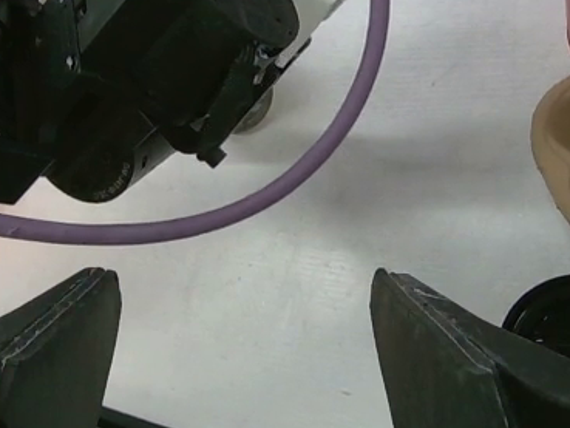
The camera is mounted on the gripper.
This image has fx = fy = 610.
camera distance: the spot at pixel (56, 61) less than the spot at pixel (186, 166)?
a) No
b) Yes
Answer:
b
What distance is there between the spot at pixel (45, 373) and the spot at pixel (556, 161)?
a) 186 millimeters
b) 318 millimeters
Answer:
b
At what distance from the camera does the spot at pixel (556, 161) appear?
a) 93 millimeters
b) 223 millimeters
c) 144 millimeters
d) 345 millimeters
Answer:
d
In terms of depth, which comes first from the camera: the spot at pixel (475, 227) or the spot at pixel (45, 373)?
a) the spot at pixel (475, 227)
b) the spot at pixel (45, 373)
Answer:
b
Is it the spot at pixel (473, 223) or the spot at pixel (44, 82) that's farther from the camera?
a) the spot at pixel (44, 82)
b) the spot at pixel (473, 223)
Answer:
b
